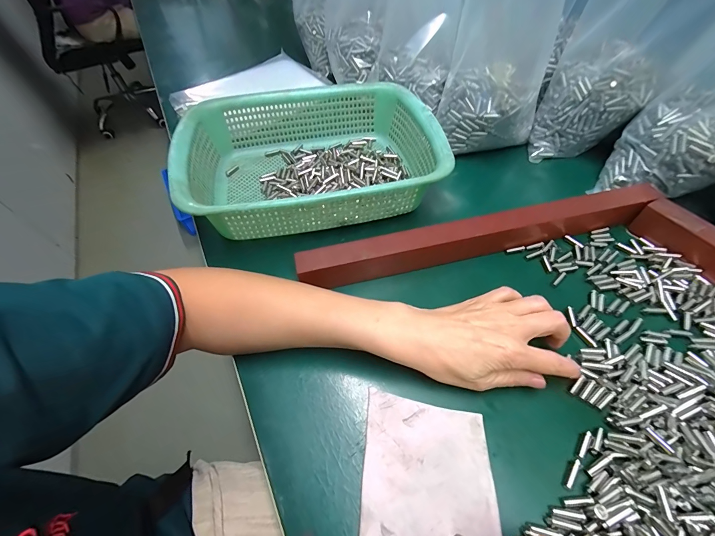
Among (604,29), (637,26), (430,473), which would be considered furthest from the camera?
(604,29)

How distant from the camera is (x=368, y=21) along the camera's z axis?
50.8 cm

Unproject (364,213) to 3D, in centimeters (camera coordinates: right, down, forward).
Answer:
(0.8, -6.2, 35.8)

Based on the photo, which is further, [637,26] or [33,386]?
[637,26]

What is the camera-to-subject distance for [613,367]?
0.264 meters

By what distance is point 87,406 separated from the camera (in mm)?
186

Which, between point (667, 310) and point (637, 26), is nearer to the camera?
point (667, 310)

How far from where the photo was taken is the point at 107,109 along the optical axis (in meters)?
1.799

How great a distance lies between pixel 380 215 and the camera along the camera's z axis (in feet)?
1.213

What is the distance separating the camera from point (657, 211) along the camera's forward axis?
329 mm

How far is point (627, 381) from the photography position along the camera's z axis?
255mm

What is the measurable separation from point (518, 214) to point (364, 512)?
0.301m

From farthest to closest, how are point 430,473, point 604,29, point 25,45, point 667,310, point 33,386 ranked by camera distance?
point 25,45 → point 604,29 → point 667,310 → point 430,473 → point 33,386

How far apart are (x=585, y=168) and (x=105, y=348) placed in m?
0.594

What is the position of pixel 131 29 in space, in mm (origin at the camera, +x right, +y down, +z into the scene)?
(-1084, -1144, 1512)

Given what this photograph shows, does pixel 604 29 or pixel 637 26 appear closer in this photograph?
pixel 637 26

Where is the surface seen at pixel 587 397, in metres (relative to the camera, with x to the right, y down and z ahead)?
(0.184, 0.104, 0.253)

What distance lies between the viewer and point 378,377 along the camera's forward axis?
0.274 metres

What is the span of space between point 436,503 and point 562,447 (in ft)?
0.348

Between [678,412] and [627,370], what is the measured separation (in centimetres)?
3.8

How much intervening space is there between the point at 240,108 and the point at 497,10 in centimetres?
33.8

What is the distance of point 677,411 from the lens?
0.238 m

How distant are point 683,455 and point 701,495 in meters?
0.022
